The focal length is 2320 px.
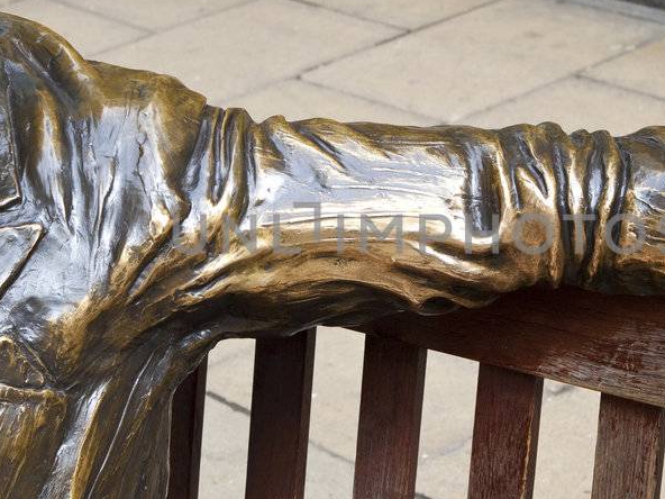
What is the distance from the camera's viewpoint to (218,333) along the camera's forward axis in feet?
8.19

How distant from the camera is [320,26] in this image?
658 centimetres

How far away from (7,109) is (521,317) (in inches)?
24.3

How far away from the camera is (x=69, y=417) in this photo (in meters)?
2.39

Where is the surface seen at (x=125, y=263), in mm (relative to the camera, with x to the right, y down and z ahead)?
(-210, 14, 2372)

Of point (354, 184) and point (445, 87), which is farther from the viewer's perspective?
point (445, 87)

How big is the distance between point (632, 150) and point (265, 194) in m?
0.39

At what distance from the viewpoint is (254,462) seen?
9.39 ft

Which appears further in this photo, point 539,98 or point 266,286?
point 539,98

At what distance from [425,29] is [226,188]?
4.13m

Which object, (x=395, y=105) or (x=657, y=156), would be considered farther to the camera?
(x=395, y=105)

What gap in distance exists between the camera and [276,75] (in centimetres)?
620

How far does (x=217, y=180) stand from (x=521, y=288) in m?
0.35

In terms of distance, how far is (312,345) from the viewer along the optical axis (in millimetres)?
2748

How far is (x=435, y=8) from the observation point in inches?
263

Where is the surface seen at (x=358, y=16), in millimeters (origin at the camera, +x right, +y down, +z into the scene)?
(76, -667, 6653)

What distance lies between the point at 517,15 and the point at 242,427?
2.30m

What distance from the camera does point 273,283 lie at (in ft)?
7.95

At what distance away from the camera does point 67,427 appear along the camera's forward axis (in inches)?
94.2

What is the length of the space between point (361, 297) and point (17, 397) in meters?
0.37

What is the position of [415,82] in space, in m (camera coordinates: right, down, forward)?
(0.22, -0.44, 6.07)
